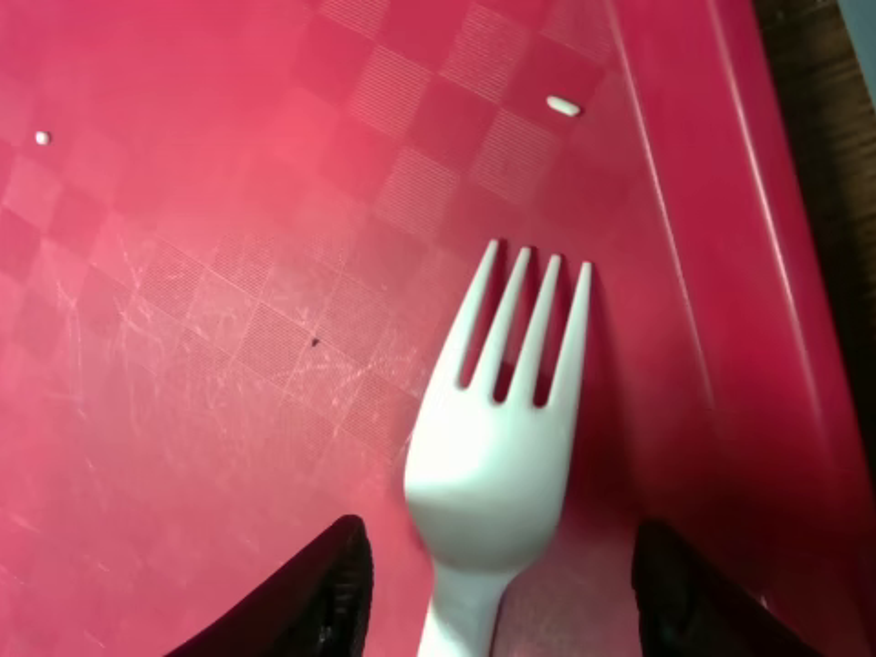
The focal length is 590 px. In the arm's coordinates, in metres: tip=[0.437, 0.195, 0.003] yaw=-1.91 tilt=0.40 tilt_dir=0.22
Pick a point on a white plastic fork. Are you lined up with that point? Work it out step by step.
White plastic fork: pixel (499, 420)
Going straight down, the gripper lands at: (500, 544)
Gap right in the image ≈ 0.000 m
Gap up in the image ≈ 0.020 m
Image right, in the arm's axes = (cos(yaw), sin(yaw)) = (cos(-1.91), sin(-1.91)) = (-0.333, -0.943)
Image up, in the arm's axes = (-sin(yaw), cos(yaw)) = (0.943, -0.333)
Move = gap right × image right + gap up × image up = 0.000 × (-0.333, -0.943) + 0.020 × (0.943, -0.333) = (0.019, -0.007) m
Goal = tip + move = (0.437, 0.195) + (0.019, -0.007) = (0.456, 0.188) m
Distance to move = √(0.019² + (-0.007)²) = 0.02025 m
Lined up (within 0.02 m)? 0.02025 ≥ 0.02, so no
